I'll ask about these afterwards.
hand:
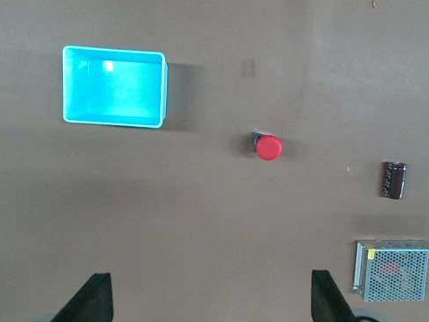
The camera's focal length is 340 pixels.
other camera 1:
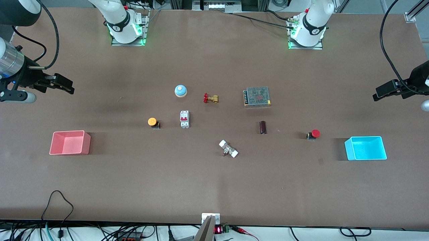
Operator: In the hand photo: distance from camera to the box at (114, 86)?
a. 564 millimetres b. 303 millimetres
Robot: a
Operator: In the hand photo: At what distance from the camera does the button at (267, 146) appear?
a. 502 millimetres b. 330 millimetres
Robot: a
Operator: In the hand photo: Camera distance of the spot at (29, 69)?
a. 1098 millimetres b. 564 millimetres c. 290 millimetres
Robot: b
